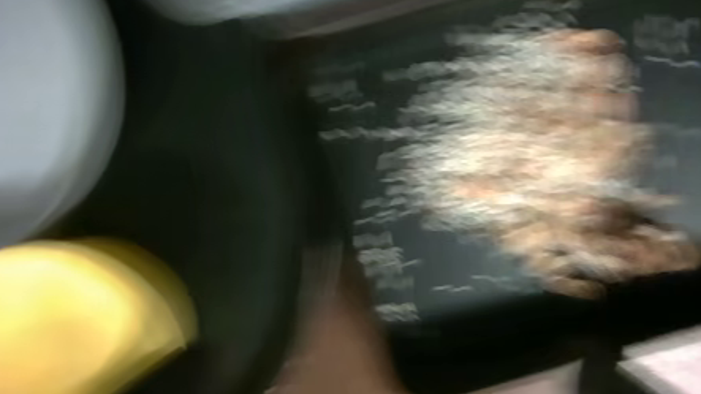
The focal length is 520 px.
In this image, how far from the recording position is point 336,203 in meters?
0.278

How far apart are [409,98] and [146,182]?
0.480 feet

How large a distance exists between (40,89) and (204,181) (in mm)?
94

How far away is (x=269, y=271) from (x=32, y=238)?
12.4 centimetres

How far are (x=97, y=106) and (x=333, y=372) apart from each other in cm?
19.4

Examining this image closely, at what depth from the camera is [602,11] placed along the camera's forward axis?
24.8 centimetres

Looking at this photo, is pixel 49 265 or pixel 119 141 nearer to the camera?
pixel 49 265

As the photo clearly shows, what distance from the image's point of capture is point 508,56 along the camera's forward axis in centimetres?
25.4

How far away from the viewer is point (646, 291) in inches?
10.99

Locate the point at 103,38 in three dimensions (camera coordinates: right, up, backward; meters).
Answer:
(-0.123, 0.080, -0.262)

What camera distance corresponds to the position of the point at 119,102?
0.891ft

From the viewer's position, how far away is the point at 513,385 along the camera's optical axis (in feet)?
0.860

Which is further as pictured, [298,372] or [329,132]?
[298,372]

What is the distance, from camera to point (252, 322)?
296 millimetres

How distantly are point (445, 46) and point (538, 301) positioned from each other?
0.150 metres

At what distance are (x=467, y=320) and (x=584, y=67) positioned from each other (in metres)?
0.151

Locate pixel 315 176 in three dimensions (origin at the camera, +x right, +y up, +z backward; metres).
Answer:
(-0.018, 0.011, -0.274)

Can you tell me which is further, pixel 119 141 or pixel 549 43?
pixel 119 141

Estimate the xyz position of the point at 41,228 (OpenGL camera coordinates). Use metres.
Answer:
(-0.161, -0.016, -0.280)

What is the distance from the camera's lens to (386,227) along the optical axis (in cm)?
27.9

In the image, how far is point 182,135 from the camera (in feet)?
0.900
